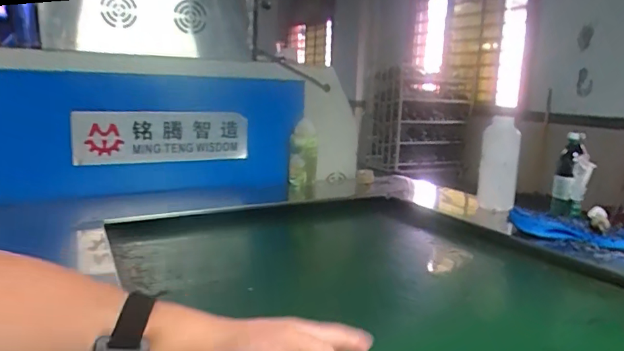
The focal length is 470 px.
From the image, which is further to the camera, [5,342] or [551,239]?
[551,239]

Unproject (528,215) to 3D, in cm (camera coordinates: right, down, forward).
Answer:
(51.7, 9.5, 112.7)

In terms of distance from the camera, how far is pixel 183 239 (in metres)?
1.238

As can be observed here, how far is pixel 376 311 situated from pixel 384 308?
0.097 ft

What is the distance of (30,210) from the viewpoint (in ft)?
4.198

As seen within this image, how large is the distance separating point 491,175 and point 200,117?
33.29 inches

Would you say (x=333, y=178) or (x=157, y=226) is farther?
(x=333, y=178)

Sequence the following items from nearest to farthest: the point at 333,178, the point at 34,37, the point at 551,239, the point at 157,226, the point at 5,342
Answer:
the point at 5,342, the point at 551,239, the point at 157,226, the point at 34,37, the point at 333,178

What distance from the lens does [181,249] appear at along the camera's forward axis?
125.6cm

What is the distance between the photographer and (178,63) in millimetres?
1319

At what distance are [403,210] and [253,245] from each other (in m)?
0.446

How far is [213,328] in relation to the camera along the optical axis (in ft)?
1.108

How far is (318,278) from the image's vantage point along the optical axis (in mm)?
1477

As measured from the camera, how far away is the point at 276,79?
1.635 meters

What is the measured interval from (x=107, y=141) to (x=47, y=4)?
418mm

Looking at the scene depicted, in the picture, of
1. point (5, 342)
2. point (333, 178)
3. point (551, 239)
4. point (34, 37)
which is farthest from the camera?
point (333, 178)

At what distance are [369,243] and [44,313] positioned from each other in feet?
3.926

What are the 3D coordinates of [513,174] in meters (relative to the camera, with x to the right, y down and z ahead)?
(0.544, -0.003, 1.277)

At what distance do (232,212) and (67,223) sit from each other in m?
0.447

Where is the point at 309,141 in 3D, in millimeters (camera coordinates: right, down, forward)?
(-7, -109, 1523)

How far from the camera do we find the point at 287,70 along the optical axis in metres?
1.611

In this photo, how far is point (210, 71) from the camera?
1.448 m
